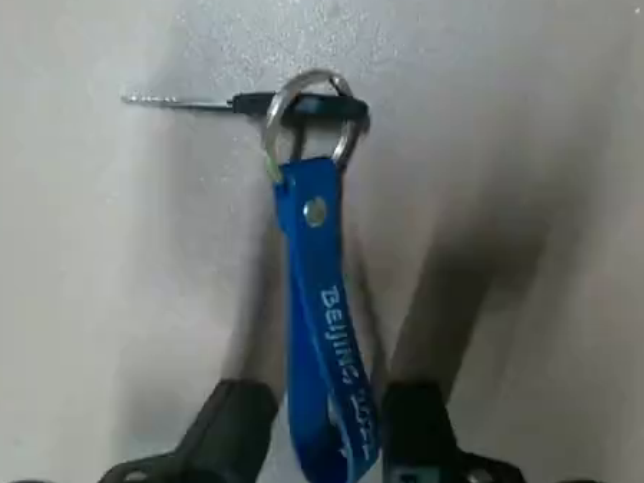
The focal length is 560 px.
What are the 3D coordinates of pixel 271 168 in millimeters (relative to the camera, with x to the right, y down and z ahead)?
(-12, -18, 138)

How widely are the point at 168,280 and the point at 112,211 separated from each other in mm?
24

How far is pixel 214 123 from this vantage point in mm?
151

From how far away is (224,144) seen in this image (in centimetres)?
15.2

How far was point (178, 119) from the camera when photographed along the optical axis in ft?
0.50

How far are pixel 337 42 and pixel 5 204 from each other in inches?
3.97

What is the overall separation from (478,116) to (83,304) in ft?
0.40

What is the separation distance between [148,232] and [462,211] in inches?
3.45

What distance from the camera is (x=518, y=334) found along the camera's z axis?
0.16 metres

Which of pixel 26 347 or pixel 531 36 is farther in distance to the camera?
pixel 26 347

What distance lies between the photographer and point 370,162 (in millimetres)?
152

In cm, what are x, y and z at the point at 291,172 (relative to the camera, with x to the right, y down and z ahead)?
(-0.7, -1.7, 13.6)

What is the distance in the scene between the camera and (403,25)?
0.14 m

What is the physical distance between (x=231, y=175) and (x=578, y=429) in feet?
0.42

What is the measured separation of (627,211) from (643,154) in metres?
0.02

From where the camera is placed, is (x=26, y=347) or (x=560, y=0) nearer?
(x=560, y=0)

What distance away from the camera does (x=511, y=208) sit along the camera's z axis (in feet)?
0.50

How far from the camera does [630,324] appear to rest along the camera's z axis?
0.518ft

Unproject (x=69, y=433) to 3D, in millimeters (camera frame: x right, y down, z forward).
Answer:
(-74, 57, 169)

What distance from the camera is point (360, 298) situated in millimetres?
158
